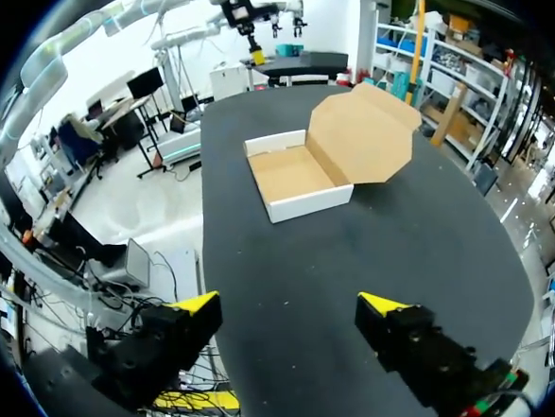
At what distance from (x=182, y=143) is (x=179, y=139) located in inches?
2.16

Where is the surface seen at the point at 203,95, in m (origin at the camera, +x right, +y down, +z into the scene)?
(-1.253, -1.924, 2.788)

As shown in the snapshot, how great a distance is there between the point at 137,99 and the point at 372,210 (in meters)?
2.130

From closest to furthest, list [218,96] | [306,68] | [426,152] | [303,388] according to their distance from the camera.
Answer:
[303,388] < [426,152] < [306,68] < [218,96]

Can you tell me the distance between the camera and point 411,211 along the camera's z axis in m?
0.315

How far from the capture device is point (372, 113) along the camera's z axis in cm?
31.3

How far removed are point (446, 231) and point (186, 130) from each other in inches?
75.51

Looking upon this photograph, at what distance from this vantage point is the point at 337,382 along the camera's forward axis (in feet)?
0.528

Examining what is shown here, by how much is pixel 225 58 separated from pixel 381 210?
3303mm

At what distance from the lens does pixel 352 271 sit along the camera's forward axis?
0.839ft

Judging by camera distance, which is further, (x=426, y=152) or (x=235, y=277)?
(x=426, y=152)

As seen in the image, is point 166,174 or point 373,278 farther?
point 166,174

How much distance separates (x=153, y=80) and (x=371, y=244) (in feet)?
7.404

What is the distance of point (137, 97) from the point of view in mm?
1402

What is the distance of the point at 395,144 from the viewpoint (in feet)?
0.879

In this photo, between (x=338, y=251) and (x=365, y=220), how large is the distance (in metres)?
0.077

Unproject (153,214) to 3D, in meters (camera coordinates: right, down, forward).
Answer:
(-1.015, 0.032, 1.397)

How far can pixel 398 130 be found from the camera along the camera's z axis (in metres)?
0.271

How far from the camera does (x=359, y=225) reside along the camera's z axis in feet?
0.999

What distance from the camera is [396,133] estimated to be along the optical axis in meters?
0.272

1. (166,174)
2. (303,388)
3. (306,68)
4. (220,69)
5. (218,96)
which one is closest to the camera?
(303,388)

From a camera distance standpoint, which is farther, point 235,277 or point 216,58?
point 216,58

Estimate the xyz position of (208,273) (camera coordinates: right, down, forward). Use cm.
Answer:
(-10.2, 9.5, 26.8)
